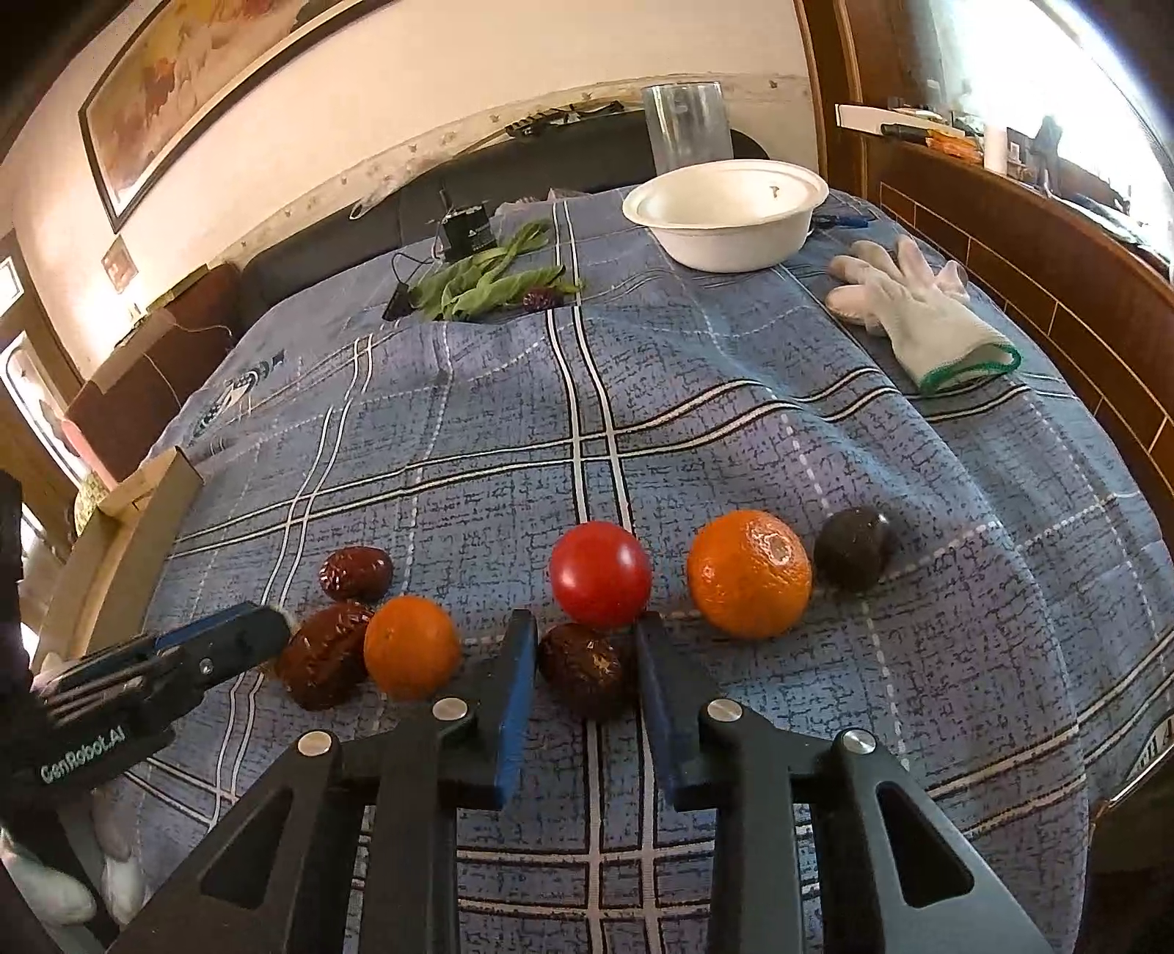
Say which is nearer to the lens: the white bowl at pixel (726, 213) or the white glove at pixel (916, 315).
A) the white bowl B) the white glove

B) the white glove

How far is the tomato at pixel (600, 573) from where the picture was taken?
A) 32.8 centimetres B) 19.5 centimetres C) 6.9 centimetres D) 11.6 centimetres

D) 11.6 centimetres

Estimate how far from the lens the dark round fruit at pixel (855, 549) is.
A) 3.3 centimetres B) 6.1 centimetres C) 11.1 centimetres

C) 11.1 centimetres

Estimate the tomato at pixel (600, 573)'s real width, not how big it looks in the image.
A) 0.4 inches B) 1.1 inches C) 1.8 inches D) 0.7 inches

B) 1.1 inches

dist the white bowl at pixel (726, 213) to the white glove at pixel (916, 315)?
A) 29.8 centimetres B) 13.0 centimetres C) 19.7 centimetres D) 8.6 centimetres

C) 19.7 centimetres

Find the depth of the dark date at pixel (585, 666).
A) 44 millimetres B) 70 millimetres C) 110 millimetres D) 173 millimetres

C) 110 millimetres

